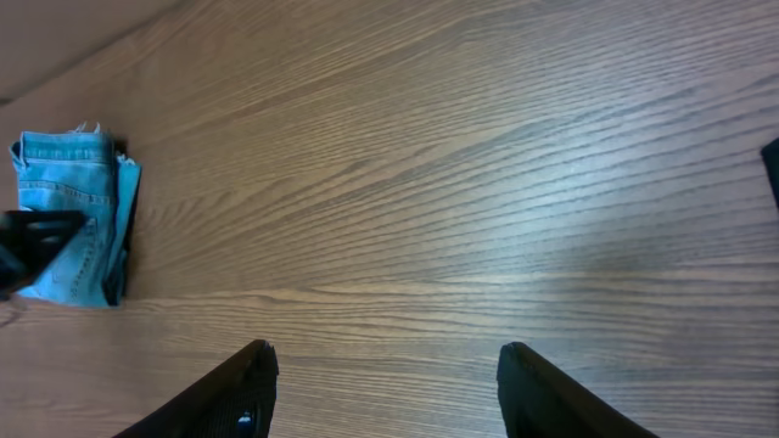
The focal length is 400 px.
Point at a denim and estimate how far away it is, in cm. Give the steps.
Position in the image: (82, 178)
Edge pixels: (73, 132), (83, 306)
Apparent size = sqrt((83 - 73)^2 + (306 - 132)^2) = 174 px
True size: about 23.6 cm
Distance = focal length * true size / apparent size = 400 * 23.6 / 174 = 54.3 cm
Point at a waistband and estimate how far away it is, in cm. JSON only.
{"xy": [74, 146], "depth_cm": 52.1}
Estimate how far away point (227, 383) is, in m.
0.069
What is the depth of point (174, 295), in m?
0.516
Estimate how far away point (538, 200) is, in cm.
31.5
